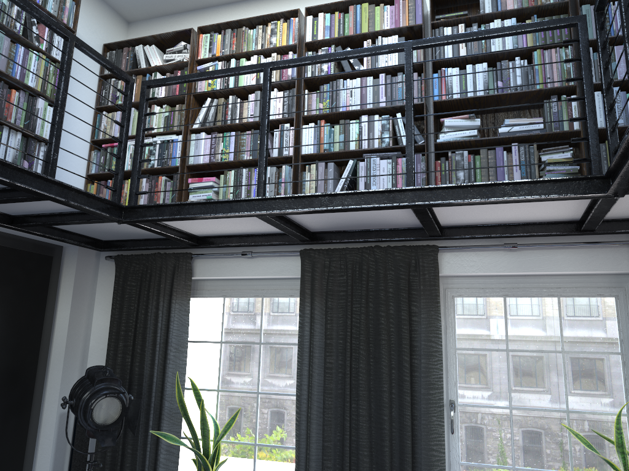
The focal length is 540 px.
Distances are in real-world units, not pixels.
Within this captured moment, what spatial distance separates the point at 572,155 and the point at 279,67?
70.9 inches

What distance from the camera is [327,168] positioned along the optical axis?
3.65 m

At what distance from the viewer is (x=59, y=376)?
397 centimetres

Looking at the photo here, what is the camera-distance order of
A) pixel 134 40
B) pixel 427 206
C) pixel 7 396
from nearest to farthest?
pixel 427 206 → pixel 7 396 → pixel 134 40

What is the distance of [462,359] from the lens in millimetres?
3492

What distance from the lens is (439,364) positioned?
3.33 m

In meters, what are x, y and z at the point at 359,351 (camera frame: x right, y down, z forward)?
(0.28, 0.87, 3.44)

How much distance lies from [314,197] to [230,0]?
8.11 feet

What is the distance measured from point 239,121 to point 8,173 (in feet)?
5.77

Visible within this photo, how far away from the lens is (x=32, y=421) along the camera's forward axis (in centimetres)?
385

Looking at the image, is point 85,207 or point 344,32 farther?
point 344,32

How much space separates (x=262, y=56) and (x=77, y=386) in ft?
8.45

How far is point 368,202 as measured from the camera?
281cm

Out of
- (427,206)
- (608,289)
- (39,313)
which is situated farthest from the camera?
(39,313)

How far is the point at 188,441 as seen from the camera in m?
3.96

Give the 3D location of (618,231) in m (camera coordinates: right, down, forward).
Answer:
(1.77, 0.10, 3.17)

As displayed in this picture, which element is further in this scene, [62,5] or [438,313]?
[62,5]

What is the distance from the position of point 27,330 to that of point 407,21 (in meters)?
3.42

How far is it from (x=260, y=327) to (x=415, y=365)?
1200 mm

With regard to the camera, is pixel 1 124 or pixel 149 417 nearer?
pixel 1 124

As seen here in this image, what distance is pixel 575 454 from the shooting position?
317 cm

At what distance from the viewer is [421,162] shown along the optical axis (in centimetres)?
346

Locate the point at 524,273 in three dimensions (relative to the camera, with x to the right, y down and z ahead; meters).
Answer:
(1.31, 0.38, 3.41)
